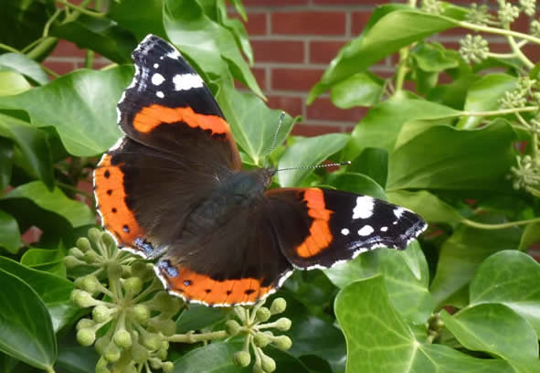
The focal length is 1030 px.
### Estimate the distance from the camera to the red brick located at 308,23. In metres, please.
3.02 m

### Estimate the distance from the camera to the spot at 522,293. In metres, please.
1.06 m

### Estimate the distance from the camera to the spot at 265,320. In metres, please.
0.96 m

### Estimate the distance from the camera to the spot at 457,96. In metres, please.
1.38 m

